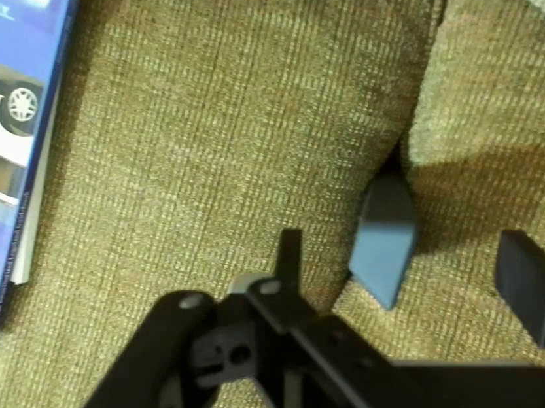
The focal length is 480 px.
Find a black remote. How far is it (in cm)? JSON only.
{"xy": [387, 231], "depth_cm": 22.1}
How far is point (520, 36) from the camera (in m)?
0.25
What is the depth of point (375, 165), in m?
0.30
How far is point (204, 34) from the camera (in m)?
0.27
